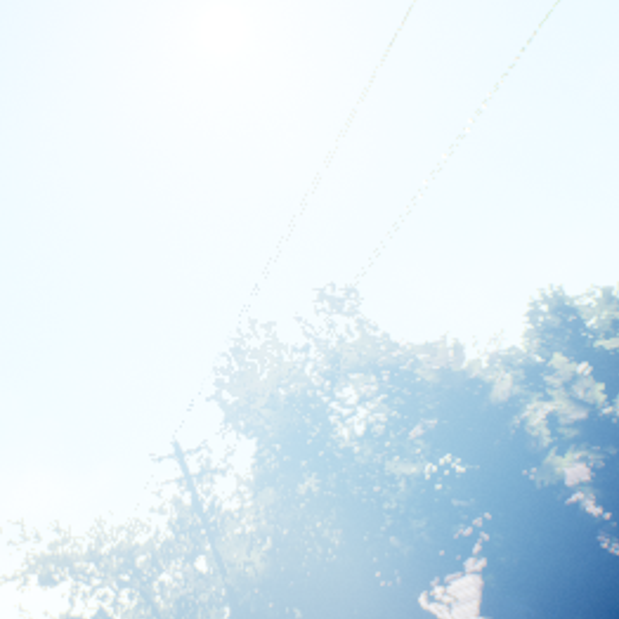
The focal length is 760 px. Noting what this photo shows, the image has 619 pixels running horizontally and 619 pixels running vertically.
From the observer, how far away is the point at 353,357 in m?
25.9

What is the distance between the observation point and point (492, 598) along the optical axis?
3263cm

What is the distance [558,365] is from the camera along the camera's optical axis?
24158 mm

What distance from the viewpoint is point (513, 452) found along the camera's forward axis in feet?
67.2

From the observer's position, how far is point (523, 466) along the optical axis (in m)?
21.3

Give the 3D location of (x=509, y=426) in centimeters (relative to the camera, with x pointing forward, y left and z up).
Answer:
(2139, -522, -332)

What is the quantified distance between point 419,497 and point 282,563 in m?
5.03

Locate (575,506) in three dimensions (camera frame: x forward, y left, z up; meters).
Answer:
(19.75, -6.42, -5.06)

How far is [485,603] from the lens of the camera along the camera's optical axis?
3242 centimetres

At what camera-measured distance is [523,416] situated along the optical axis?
786 inches

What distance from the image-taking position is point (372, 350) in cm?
2577

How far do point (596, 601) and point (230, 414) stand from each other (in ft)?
41.6

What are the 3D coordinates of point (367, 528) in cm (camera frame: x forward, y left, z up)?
(2267, -155, -665)

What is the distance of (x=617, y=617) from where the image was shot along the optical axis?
64.6ft
